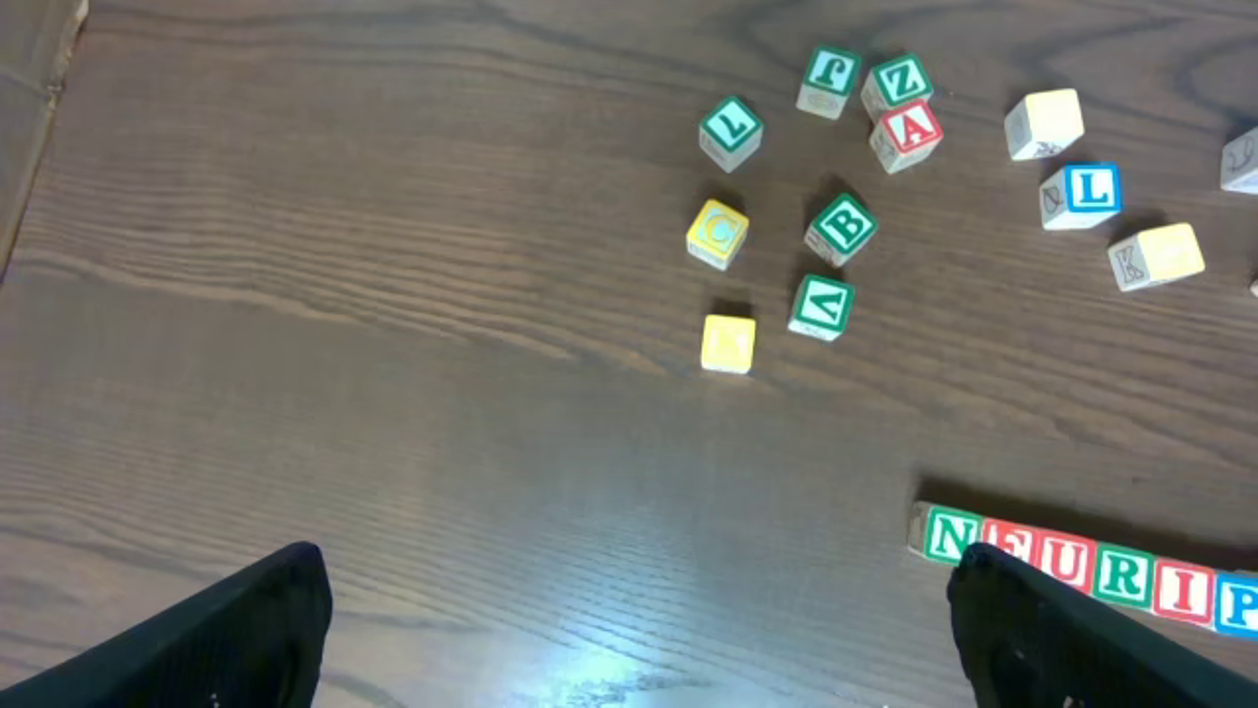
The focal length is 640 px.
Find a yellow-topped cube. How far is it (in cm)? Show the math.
Location: (718, 229)
Edges: (703, 258), (731, 208)
Span in the image = sqrt((731 - 703)**2 + (258 - 208)**2) = 57 px
Physical span ~ 3.5 cm
Distance from the camera = focal length * physical span / span in the image = 640 * 3.5 / 57 = 39.3 cm
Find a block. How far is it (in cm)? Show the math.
Location: (1046, 118)
Edges: (1038, 92), (1049, 156)
Span in the image = sqrt((1049 - 1038)**2 + (156 - 92)**2) = 65 px
Physical span ~ 4.0 cm
Distance from the camera = focal length * physical span / span in the image = 640 * 4.0 / 65 = 39.4 cm
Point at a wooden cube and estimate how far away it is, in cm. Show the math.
Location: (732, 128)
Edges: (709, 155), (752, 112)
Span in the image = sqrt((752 - 709)**2 + (155 - 112)**2) = 61 px
Physical span ~ 3.8 cm
Distance from the camera = focal length * physical span / span in the image = 640 * 3.8 / 61 = 39.9 cm
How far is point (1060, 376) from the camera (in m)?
0.393
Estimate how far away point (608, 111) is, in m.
0.449
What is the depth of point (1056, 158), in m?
0.411
